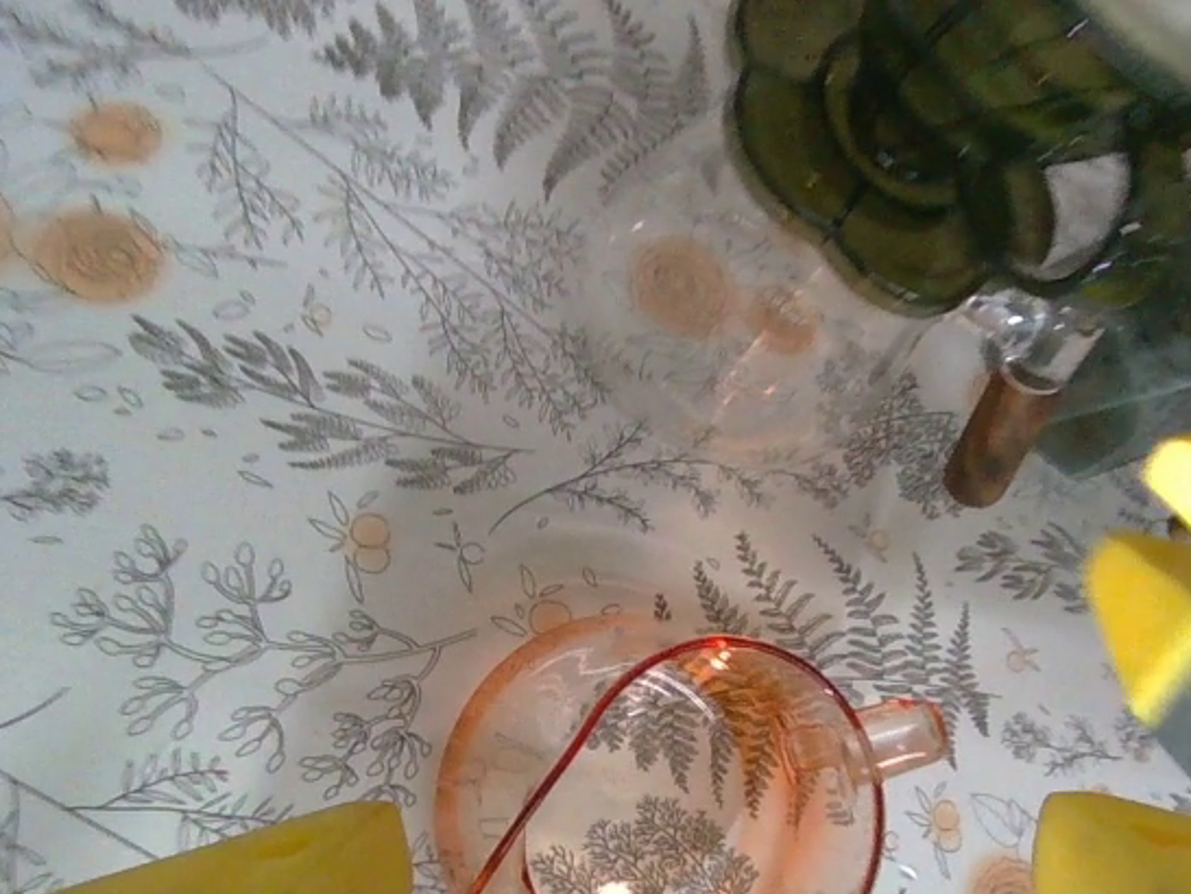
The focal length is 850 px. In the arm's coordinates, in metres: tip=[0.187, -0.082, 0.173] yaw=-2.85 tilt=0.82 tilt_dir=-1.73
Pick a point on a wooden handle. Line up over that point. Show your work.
Wooden handle: at (1011, 415)
Spot straight below the gripper: (475, 792)
Error right in the picture ≈ 0.138 m
Error up in the picture ≈ 0.105 m
Picture right, in the arm's axes = (cos(yaw), sin(yaw)) = (cos(-2.85), sin(-2.85)) = (-0.958, -0.287)
Picture up, in the arm's axes = (-sin(yaw), cos(yaw)) = (0.287, -0.958)
Move = error right × picture right + error up × picture up = 0.138 × (-0.958, -0.287) + 0.105 × (0.287, -0.958) = (-0.102, -0.140) m
Target = tip + move = (0.187, -0.082) + (-0.102, -0.140) = (0.085, -0.222) m
Distance to move = √((-0.102)² + (-0.140)²) = 0.173 m
Lined up to begin with (within 0.02 m)? 0.173 ≥ 0.02, so no
